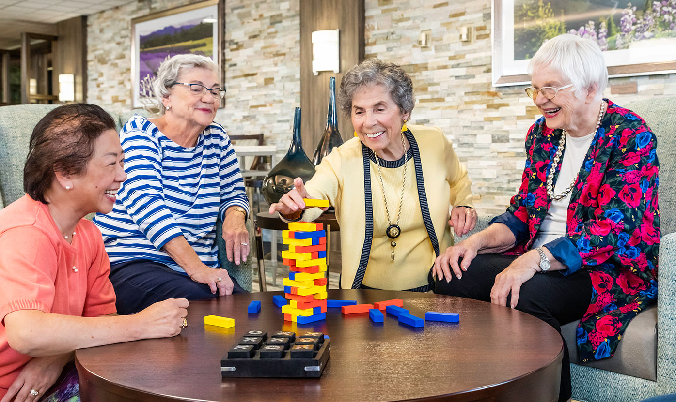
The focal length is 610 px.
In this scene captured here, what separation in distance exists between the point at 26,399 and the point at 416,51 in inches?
159

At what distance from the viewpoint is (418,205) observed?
212 centimetres

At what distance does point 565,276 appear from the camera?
5.90 feet

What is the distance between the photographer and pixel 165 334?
1.30 m

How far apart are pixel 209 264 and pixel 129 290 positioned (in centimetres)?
37

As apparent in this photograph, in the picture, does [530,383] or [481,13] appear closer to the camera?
[530,383]

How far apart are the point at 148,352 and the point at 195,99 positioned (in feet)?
3.86

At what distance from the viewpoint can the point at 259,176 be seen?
562 centimetres

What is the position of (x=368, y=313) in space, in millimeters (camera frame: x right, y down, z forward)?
(76, 281, 1518)

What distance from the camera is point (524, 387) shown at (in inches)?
40.5

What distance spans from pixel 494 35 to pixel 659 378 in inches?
121

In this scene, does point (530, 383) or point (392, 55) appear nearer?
point (530, 383)

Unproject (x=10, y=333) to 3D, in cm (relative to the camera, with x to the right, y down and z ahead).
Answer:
(-64, 26, 119)

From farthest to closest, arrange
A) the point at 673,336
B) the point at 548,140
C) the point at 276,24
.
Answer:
1. the point at 276,24
2. the point at 548,140
3. the point at 673,336

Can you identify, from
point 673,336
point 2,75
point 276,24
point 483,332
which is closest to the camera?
point 483,332

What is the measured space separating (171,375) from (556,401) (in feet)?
2.33

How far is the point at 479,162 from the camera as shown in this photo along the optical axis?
4423 mm

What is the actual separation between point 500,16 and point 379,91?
2.51 m

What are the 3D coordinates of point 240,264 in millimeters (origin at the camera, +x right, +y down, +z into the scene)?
(-365, 236, 2267)

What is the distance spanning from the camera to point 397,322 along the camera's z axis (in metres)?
1.42

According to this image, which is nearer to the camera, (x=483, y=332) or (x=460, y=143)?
(x=483, y=332)

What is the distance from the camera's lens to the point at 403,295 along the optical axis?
1.70 meters

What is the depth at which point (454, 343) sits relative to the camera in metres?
1.23
